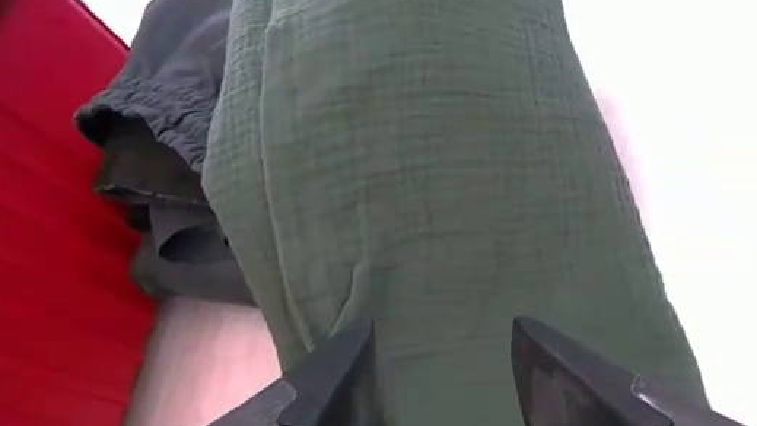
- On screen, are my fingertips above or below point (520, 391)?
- above
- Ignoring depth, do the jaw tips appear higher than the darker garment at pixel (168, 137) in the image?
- no
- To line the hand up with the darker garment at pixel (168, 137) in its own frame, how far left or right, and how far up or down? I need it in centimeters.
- 13.3 cm to the left / 3.0 cm up
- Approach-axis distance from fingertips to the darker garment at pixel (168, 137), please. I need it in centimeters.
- 15.8 cm
